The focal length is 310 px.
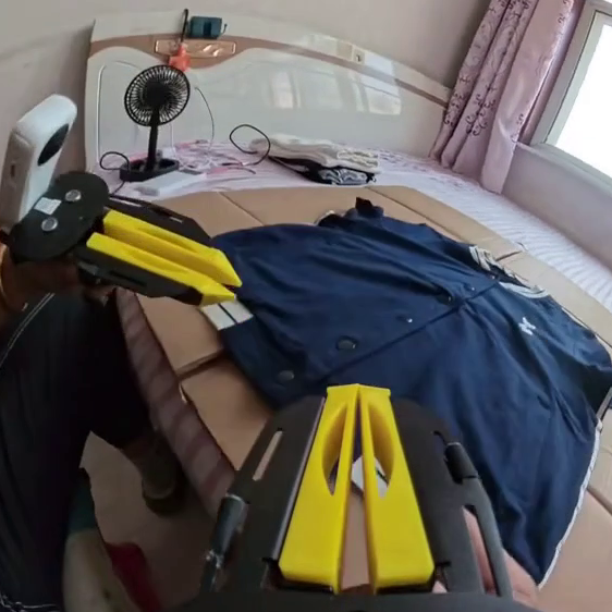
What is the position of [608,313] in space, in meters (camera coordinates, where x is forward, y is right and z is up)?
(0.676, 0.939, 0.051)

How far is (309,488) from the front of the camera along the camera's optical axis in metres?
0.069

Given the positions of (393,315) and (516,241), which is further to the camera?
(516,241)

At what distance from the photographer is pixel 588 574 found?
5.17 inches

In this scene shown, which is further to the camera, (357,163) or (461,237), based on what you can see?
(357,163)

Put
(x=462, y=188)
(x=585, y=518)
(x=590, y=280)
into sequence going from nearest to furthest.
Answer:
(x=585, y=518), (x=590, y=280), (x=462, y=188)

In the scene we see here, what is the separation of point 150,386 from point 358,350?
27.3cm

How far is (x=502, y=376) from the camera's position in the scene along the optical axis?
350mm

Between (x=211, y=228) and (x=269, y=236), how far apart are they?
5.41 inches

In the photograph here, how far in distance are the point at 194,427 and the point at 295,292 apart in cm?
22.6

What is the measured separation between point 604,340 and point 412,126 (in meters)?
1.990

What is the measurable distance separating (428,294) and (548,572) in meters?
0.430

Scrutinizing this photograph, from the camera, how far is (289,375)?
1.028 feet

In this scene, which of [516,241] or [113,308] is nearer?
[113,308]

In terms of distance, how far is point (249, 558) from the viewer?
2.01 inches

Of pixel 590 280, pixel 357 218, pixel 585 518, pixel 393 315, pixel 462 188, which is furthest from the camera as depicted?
pixel 462 188

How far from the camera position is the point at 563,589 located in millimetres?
127

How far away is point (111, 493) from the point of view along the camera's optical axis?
2.458 feet

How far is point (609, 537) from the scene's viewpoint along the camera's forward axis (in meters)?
0.158

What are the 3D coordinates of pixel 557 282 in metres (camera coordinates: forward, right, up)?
(0.748, 0.750, 0.121)

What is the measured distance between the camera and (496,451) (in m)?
0.250

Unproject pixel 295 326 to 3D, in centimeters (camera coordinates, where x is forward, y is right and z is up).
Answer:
(37.8, -1.3, -2.4)

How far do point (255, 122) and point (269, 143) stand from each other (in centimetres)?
29.9
